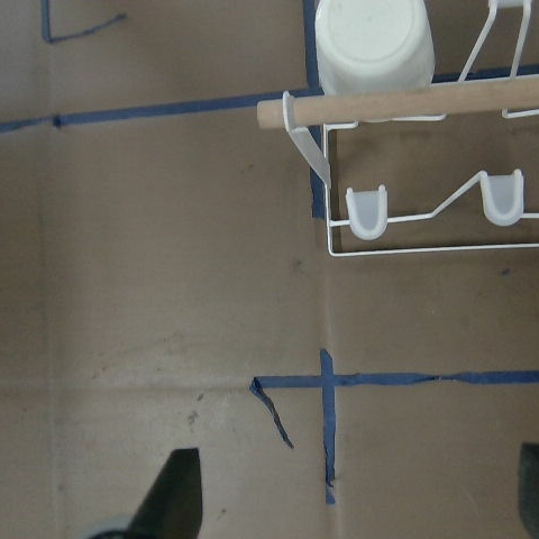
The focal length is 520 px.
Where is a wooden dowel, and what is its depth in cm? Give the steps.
Pixel: (535, 90)
Endpoints: (484, 81), (486, 110)
Span in the image = √((486 - 484)² + (110 - 81)²) = 29 px
Real span ≈ 1.3 cm
Distance = focal length · real span / span in the image = 520 · 1.3 / 29 = 23.3 cm
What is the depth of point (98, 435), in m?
0.46
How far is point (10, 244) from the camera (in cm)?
47.3
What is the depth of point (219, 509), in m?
0.44
